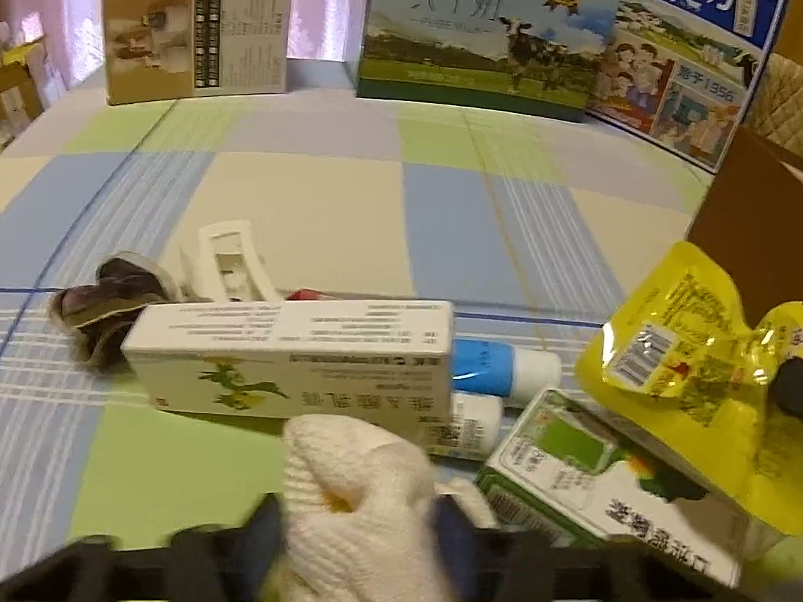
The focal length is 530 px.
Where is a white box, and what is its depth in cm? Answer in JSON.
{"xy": [373, 360], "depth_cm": 17.6}
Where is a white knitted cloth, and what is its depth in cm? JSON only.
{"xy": [361, 579], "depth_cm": 12.7}
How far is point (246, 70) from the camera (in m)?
0.441
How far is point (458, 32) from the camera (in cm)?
43.6
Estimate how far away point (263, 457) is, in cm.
21.1
